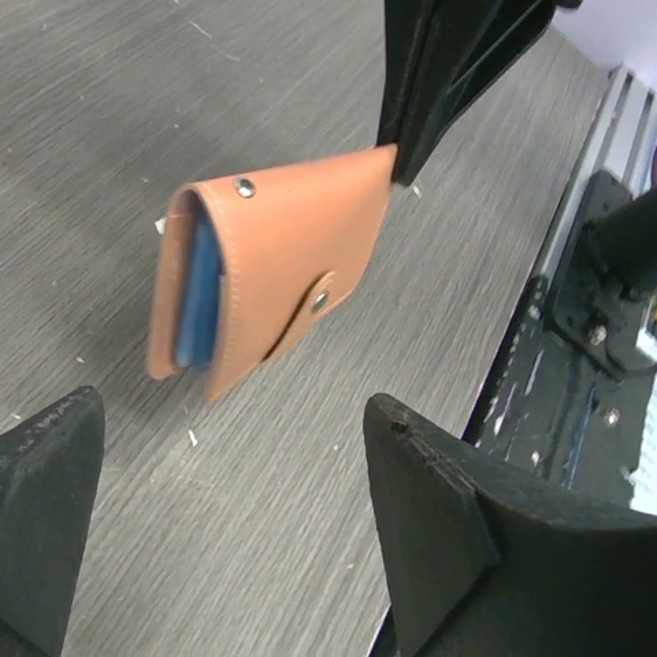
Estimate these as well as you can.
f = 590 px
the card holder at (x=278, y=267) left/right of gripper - Right
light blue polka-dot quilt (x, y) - No light blue polka-dot quilt in this image
